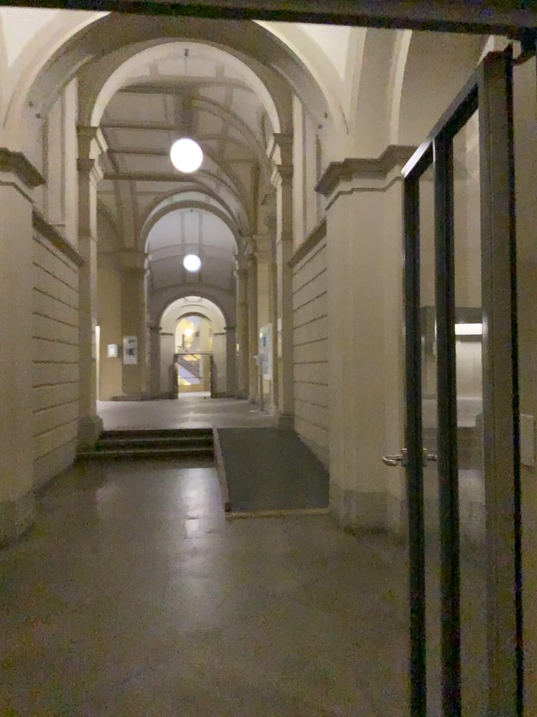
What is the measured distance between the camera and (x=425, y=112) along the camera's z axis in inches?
183

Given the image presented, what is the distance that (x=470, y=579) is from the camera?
64.6 inches

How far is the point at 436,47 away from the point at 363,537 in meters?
3.87

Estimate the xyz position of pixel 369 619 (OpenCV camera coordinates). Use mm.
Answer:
(546, 1437, 3203)

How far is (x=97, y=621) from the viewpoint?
10.5 feet

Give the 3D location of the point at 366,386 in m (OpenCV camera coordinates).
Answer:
(0.81, 0.29, 4.89)

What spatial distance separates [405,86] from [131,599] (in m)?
4.19

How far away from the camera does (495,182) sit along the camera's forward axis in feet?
4.57

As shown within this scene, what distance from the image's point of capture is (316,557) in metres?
4.24

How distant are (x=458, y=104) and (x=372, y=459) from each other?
3.60m

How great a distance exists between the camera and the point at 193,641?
9.75 ft

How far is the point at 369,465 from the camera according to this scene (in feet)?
16.0

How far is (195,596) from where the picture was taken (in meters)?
3.55

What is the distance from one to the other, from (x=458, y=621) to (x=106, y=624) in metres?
2.13

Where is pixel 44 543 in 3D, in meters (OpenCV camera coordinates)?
(-1.72, 1.49, 4.63)

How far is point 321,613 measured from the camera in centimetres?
329
